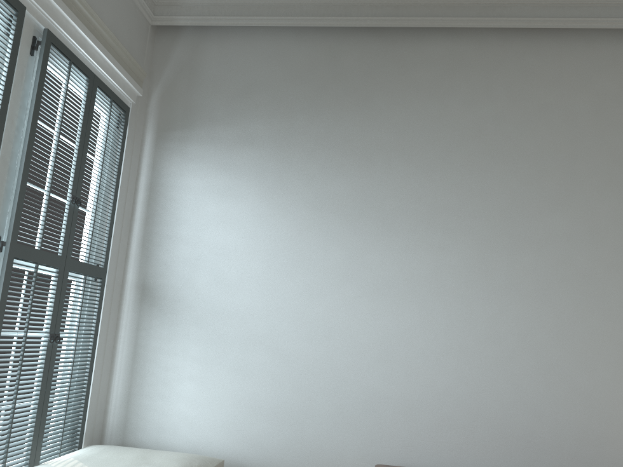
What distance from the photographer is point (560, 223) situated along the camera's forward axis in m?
3.17

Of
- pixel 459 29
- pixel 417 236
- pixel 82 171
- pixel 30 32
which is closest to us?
pixel 30 32

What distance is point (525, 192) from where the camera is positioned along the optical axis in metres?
3.22

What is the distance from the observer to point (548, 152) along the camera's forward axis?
3.25 meters

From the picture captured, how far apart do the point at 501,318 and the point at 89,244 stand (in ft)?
7.39

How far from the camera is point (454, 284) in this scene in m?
3.17

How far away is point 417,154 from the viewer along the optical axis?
3.34m

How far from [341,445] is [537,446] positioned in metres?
1.03

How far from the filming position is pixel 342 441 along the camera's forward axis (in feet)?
10.1

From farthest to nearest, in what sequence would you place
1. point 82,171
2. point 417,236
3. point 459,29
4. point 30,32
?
1. point 459,29
2. point 417,236
3. point 82,171
4. point 30,32

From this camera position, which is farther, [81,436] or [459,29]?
[459,29]

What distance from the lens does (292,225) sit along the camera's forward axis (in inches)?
131

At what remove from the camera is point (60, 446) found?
2774mm

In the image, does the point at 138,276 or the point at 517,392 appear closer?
the point at 517,392

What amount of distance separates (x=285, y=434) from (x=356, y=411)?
0.41 metres

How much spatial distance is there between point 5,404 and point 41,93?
133 centimetres

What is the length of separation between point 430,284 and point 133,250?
1775mm

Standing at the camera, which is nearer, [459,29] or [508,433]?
[508,433]

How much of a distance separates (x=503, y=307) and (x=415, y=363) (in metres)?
0.57

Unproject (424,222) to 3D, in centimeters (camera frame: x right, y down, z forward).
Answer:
(65, -6, 325)

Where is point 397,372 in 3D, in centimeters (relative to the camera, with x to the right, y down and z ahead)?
(47, 76, 311)

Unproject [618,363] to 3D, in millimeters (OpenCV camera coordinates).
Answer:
(1626, 691, 2995)

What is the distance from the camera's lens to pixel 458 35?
11.3 ft
